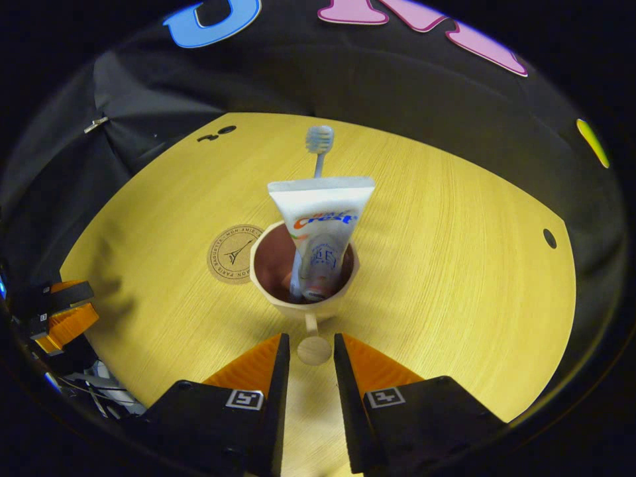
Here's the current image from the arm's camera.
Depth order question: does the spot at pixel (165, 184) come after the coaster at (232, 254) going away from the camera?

yes

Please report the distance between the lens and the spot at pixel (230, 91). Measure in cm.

Approximately 44.0 centimetres.

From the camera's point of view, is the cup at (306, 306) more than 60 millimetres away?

yes

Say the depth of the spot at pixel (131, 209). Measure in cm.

The spot at pixel (131, 209) sits about 33.0 centimetres away.

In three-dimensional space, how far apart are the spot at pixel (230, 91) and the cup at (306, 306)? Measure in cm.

Estimated: 67.2 centimetres.

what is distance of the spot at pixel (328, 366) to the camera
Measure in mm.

Around 175 millimetres.

